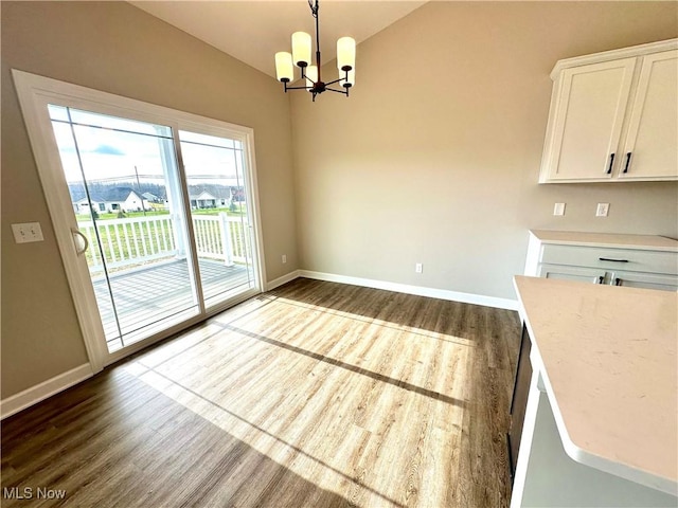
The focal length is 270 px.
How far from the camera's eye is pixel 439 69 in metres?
2.94

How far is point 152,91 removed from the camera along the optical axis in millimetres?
2271

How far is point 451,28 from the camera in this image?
2.81m

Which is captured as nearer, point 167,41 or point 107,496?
point 107,496

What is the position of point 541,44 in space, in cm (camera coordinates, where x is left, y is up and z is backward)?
(-188, 194, -252)

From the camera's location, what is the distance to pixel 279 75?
6.65 ft

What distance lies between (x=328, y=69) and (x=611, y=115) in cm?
295

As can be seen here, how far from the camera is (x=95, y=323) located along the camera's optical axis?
2.09 m

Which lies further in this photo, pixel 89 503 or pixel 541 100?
pixel 541 100

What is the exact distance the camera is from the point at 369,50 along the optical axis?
3.21 meters

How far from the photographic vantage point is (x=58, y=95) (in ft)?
5.86

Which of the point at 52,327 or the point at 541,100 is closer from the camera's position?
the point at 52,327

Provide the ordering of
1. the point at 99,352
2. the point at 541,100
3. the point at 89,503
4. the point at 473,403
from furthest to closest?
the point at 541,100
the point at 99,352
the point at 473,403
the point at 89,503

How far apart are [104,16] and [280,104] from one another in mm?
1943

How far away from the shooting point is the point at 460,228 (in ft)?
10.4

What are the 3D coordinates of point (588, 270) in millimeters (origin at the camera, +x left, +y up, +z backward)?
(-2107, -139, -2297)

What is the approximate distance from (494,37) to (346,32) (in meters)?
1.53

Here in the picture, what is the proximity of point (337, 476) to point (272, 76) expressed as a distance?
400 cm

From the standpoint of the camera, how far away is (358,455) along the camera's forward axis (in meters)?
1.46

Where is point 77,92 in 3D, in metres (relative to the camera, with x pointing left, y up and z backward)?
(1.78, 1.10, -1.85)

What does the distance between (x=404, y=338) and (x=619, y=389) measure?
1.99 meters

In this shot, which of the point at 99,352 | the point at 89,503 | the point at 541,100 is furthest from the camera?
the point at 541,100

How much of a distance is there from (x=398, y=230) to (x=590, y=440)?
3084mm
